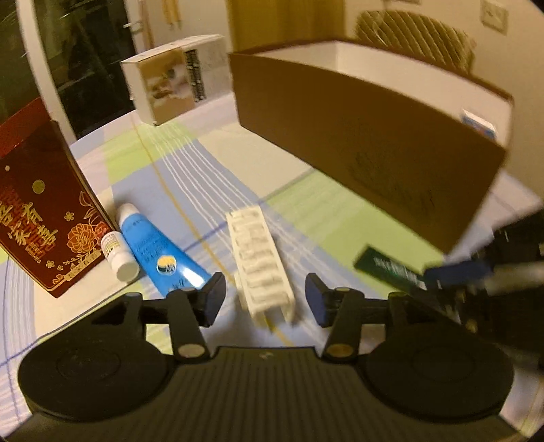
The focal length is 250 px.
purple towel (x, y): Not in this picture.
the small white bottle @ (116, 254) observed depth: 195 mm.
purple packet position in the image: Can't see any purple packet.
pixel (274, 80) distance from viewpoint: 257 mm.
